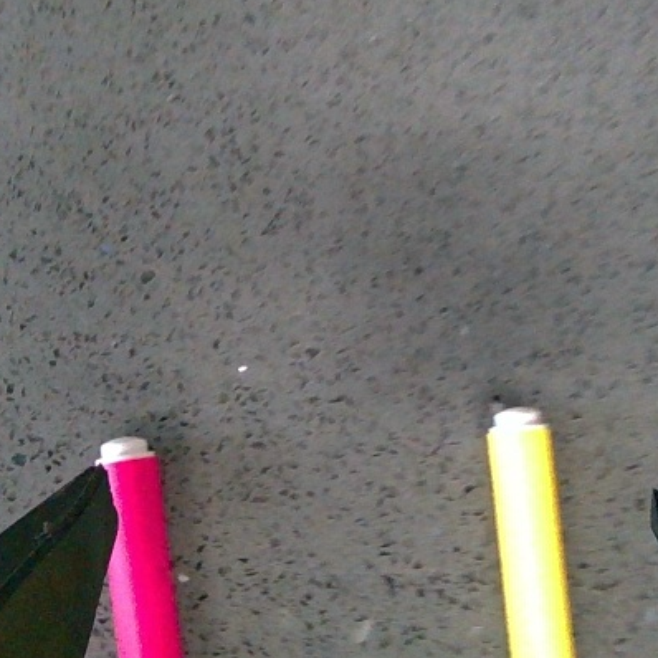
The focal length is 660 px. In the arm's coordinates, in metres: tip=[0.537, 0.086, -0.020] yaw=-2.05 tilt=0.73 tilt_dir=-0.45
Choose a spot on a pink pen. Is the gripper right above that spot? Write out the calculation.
Pink pen: pixel (139, 569)
Going straight down, the gripper lands at: (356, 486)
Error right in the picture ~ -0.051 m
Error up in the picture ~ -0.020 m
Picture right, in the arm's axes = (cos(yaw), sin(yaw)) = (cos(-2.05), sin(-2.05)) = (-0.461, -0.887)
Picture up, in the arm's axes = (-sin(yaw), cos(yaw)) = (0.887, -0.461)
Move = error right * picture right + error up * picture up = -0.051 * (-0.461, -0.887) + (-0.020) * (0.887, -0.461) = (0.006, 0.054) m
New position = tip + move = (0.537, 0.086) + (0.006, 0.054) = (0.543, 0.140) m
Length of the move = sqrt(0.006**2 + 0.054**2) = 0.054 m
Lined up (within 0.02 m)? 0.054 >= 0.02, so no
